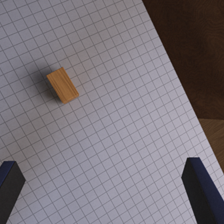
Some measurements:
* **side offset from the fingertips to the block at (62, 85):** 60 mm left.
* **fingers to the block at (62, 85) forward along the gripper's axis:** 144 mm.
